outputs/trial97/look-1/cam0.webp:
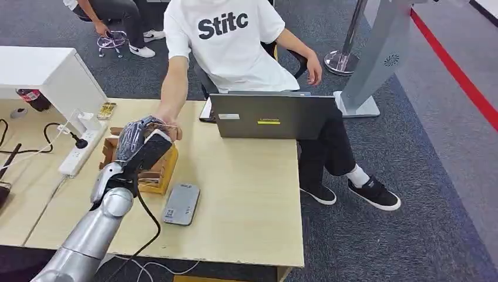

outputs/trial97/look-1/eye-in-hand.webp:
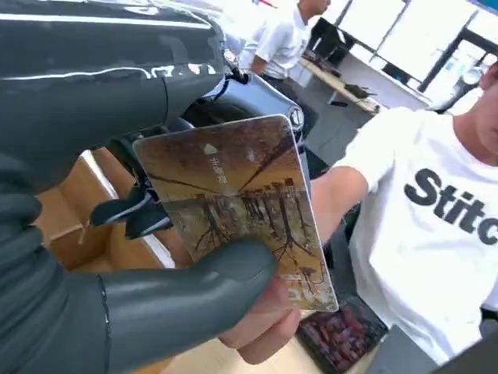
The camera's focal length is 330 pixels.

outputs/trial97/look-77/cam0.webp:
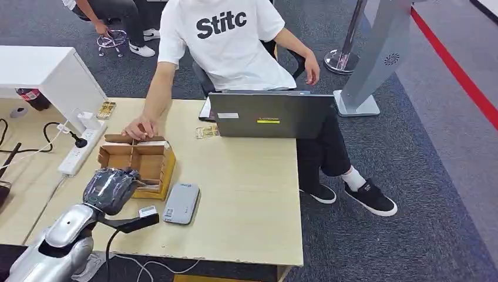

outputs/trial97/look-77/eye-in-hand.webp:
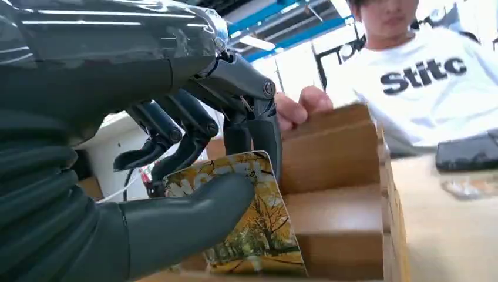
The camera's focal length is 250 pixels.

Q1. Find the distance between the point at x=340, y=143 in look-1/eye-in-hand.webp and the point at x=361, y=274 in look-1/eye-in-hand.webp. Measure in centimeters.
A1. ~196.8 centimeters

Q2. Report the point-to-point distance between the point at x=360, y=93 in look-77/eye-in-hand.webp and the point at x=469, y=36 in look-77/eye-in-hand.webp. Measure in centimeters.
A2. ~34.8 centimeters

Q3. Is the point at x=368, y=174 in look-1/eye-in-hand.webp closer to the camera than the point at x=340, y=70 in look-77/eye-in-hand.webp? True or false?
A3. true

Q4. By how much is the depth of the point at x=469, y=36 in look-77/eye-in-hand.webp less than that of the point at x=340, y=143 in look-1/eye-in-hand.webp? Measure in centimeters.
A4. 182.3 centimeters

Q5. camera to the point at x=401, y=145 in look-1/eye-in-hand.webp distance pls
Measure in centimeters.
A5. ~68.3 centimeters

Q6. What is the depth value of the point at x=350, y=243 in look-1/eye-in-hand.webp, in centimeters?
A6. ~73.7 centimeters

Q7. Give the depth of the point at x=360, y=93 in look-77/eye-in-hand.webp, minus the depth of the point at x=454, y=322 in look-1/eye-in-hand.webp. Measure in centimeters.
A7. 11.2 centimeters

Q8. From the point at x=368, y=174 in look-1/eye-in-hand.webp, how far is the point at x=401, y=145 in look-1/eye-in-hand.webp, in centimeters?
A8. ~12.3 centimeters

